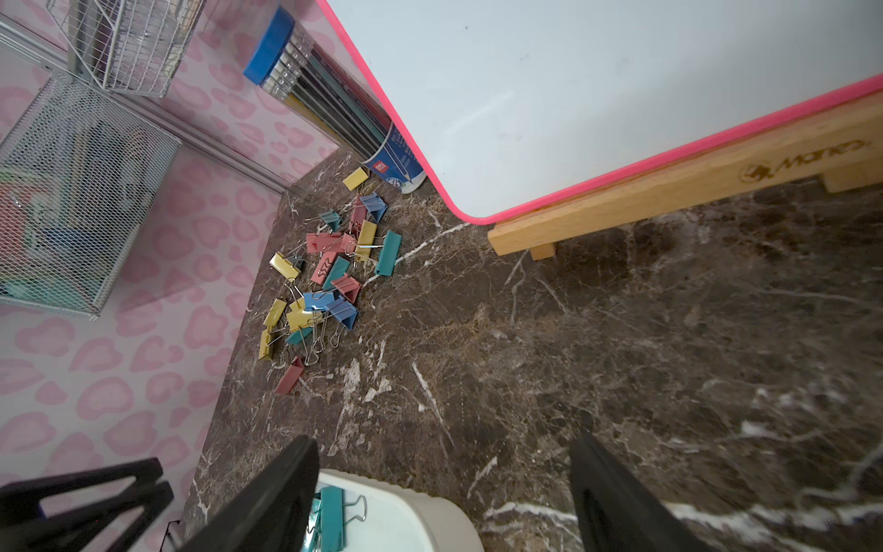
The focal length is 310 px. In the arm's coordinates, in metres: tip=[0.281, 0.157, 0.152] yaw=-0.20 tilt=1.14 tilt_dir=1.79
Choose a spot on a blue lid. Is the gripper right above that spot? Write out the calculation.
Blue lid: at (271, 47)
Where the gripper would land: (591, 460)
Offset right in the picture ≈ -0.134 m
Offset up in the picture ≈ 0.287 m
Picture right, in the arm's axes = (cos(yaw), sin(yaw)) = (cos(-0.20), sin(-0.20)) = (0.980, -0.199)
Picture up, in the arm's axes = (-sin(yaw), cos(yaw)) = (0.199, 0.980)
Move = offset right × picture right + offset up × picture up = -0.134 × (0.980, -0.199) + 0.287 × (0.199, 0.980) = (-0.074, 0.308) m
Target = tip + move = (0.281, 0.157) + (-0.074, 0.308) = (0.207, 0.465) m
Distance to move = √((-0.074)² + 0.308²) = 0.317 m
Lined up (within 0.02 m)? 0.317 ≥ 0.02, so no
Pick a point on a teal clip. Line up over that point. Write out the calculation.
Teal clip: at (393, 238)
Where the gripper would land: (591, 460)
Offset right in the picture ≈ -0.182 m
Offset up in the picture ≈ 0.227 m
Picture right, in the arm's axes = (cos(yaw), sin(yaw)) = (cos(-0.20), sin(-0.20)) = (0.980, -0.199)
Picture up, in the arm's axes = (-sin(yaw), cos(yaw)) = (0.199, 0.980)
Move = offset right × picture right + offset up × picture up = -0.182 × (0.980, -0.199) + 0.227 × (0.199, 0.980) = (-0.133, 0.259) m
Target = tip + move = (0.281, 0.157) + (-0.133, 0.259) = (0.148, 0.416) m
Distance to move = √((-0.133)² + 0.259²) = 0.291 m
Lined up already (within 0.02 m)? 0.291 ≥ 0.02, so no
